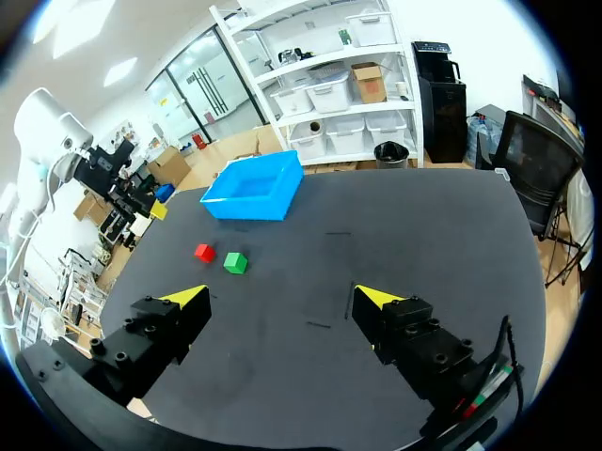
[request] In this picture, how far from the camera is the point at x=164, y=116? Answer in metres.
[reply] roughly 3.442 metres
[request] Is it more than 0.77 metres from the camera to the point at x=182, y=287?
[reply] no
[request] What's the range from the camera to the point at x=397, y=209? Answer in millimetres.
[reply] roughly 322 millimetres
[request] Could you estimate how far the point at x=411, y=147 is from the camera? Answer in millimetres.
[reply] roughly 1250 millimetres
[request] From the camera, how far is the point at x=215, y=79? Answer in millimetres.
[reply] roughly 2857 millimetres
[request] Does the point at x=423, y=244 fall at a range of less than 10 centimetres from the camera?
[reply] no
